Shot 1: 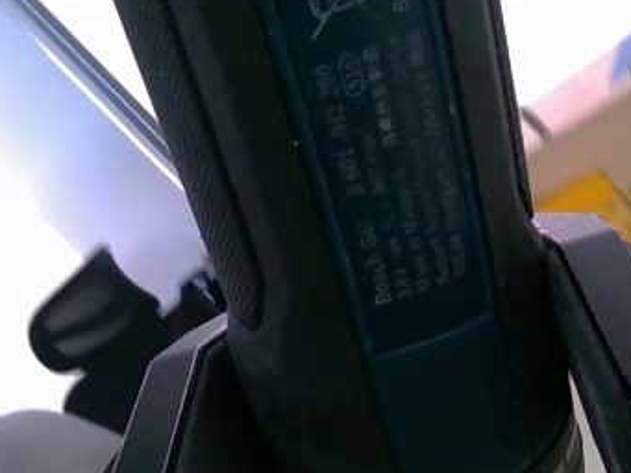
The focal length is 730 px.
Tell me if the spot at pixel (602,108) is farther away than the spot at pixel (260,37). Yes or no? Yes.
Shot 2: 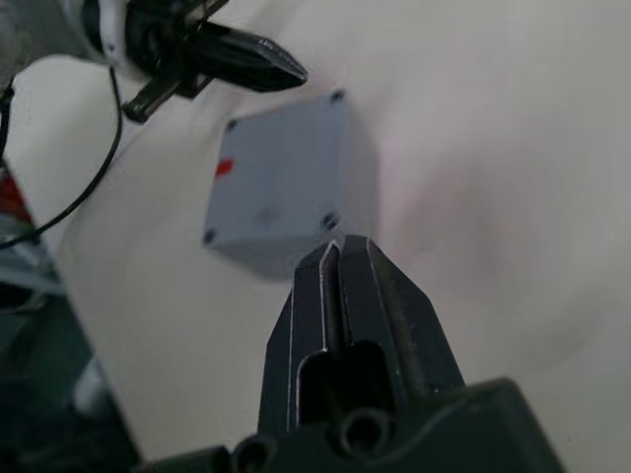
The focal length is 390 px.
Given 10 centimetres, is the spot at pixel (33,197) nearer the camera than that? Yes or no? No.
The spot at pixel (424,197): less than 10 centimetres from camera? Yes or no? No.
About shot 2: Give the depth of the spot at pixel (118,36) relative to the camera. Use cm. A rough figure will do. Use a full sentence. From where the picture was taken, the spot at pixel (118,36) is about 22 centimetres away.
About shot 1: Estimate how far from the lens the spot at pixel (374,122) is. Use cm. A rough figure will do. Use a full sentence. The distance between the lens and the spot at pixel (374,122) is 6 centimetres.
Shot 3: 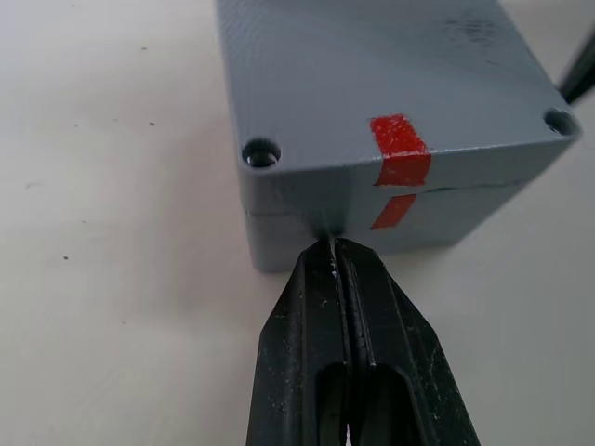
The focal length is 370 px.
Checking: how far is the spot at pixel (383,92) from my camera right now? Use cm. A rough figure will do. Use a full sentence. In this image, the depth of the spot at pixel (383,92) is roughly 8 centimetres.
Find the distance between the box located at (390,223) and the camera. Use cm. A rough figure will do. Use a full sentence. The distance from the camera to the box located at (390,223) is 9 centimetres.
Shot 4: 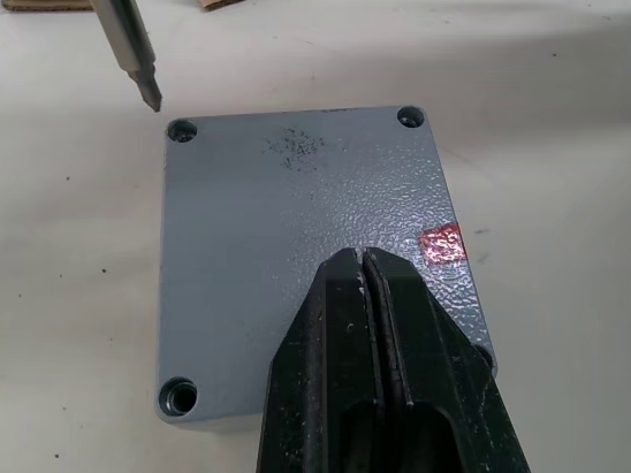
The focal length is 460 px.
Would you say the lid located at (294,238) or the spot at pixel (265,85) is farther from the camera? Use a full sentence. Comparing the lid located at (294,238) with the spot at pixel (265,85), the object at greater depth is the spot at pixel (265,85).
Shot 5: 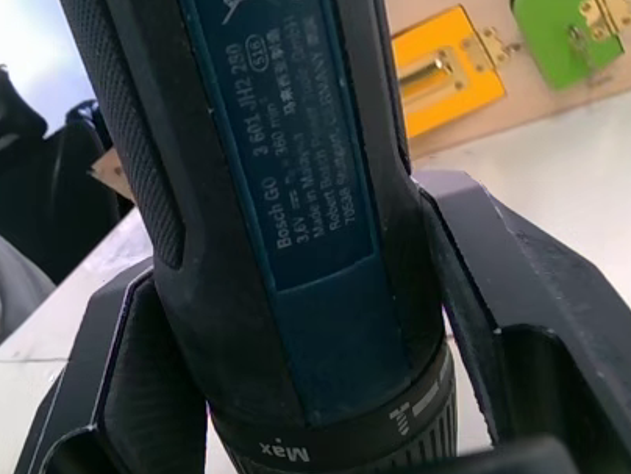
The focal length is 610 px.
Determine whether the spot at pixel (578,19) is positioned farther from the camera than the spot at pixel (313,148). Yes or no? Yes.
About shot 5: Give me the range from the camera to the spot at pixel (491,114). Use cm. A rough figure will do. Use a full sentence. The range from the camera to the spot at pixel (491,114) is 40 centimetres.
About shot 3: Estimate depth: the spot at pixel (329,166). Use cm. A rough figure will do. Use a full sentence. In camera coordinates, the spot at pixel (329,166) has a depth of 7 centimetres.
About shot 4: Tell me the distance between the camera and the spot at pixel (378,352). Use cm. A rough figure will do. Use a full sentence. Measured from the camera, the spot at pixel (378,352) is 7 centimetres away.
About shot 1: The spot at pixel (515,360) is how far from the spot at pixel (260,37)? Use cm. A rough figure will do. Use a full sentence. The vector from the spot at pixel (260,37) to the spot at pixel (515,360) has a length of 4 centimetres.
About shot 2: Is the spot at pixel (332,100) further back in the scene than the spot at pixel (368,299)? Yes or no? Yes.
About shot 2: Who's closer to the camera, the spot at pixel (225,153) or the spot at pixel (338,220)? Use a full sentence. Between the spot at pixel (225,153) and the spot at pixel (338,220), the one that comes first in depth is the spot at pixel (338,220).
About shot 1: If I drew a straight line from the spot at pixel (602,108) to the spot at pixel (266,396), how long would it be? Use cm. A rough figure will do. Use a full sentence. The Euclidean distance from the spot at pixel (602,108) to the spot at pixel (266,396) measures 39 centimetres.
